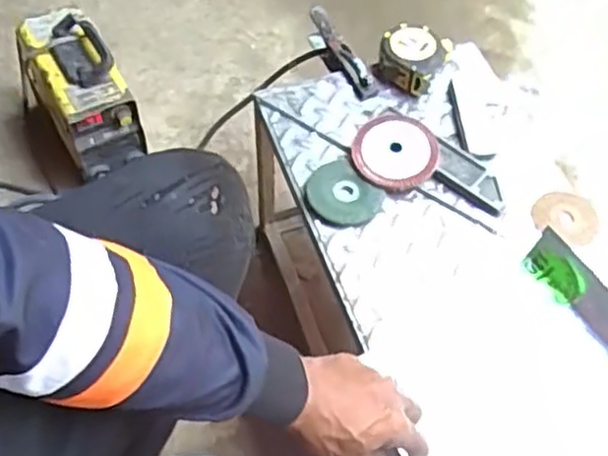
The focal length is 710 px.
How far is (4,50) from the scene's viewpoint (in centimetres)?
128.1

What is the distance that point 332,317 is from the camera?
1.065m

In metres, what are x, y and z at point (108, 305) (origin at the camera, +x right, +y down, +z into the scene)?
(-0.106, 0.042, 0.388)

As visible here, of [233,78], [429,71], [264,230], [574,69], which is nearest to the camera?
[429,71]

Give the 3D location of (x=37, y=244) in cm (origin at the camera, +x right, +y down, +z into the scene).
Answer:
(-13.4, 0.8, 35.9)

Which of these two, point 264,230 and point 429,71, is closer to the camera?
point 429,71

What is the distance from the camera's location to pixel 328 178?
788mm

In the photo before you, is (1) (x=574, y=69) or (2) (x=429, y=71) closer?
(2) (x=429, y=71)

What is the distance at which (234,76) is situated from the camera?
1285mm

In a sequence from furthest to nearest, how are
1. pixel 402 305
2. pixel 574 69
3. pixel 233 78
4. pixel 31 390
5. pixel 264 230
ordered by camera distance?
pixel 574 69, pixel 233 78, pixel 264 230, pixel 402 305, pixel 31 390

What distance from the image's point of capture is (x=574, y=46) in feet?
4.591

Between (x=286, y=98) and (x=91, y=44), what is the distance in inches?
13.88

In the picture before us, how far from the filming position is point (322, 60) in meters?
0.939

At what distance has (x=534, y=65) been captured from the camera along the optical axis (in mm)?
1426

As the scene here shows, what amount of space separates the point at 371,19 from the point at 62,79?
2.245ft

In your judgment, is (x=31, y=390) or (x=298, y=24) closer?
(x=31, y=390)

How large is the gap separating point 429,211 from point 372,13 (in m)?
0.796

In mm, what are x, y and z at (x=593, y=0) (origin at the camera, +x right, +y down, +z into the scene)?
(567, -444, 1362)

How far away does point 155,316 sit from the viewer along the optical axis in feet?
1.340

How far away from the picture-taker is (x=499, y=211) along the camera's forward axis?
2.534ft

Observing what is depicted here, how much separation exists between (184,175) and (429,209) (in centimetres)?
36.8

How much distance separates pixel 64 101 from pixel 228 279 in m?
0.618

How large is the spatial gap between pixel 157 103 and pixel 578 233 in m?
0.780
